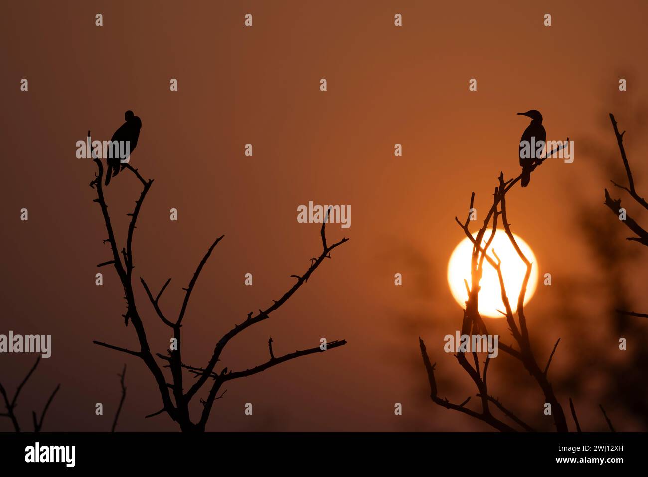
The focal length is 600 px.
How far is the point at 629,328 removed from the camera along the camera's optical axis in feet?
54.2

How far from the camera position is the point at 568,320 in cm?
1656

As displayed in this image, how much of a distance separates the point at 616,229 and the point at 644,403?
15.7ft

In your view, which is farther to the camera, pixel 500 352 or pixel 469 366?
pixel 500 352

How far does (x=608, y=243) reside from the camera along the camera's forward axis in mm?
16281

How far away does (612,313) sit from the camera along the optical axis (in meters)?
16.1

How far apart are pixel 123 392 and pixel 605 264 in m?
16.1

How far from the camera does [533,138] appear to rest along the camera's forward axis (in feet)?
27.1

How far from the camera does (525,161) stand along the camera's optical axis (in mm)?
7465

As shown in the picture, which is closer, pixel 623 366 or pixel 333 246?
pixel 333 246

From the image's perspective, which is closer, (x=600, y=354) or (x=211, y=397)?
(x=211, y=397)

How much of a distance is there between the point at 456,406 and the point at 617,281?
15562mm

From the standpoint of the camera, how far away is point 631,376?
55.1 feet

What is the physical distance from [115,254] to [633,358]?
17413 mm

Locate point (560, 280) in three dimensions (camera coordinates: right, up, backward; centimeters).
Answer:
(643, -115, -1638)

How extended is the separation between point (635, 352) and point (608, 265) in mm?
2628

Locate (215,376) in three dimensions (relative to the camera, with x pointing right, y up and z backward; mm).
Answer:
(-443, -562, -2451)

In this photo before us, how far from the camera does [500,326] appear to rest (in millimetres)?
15336

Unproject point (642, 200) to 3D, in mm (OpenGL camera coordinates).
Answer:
(1178, 140, -2225)

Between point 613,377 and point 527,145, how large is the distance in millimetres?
11843

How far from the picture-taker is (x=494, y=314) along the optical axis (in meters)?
15.1
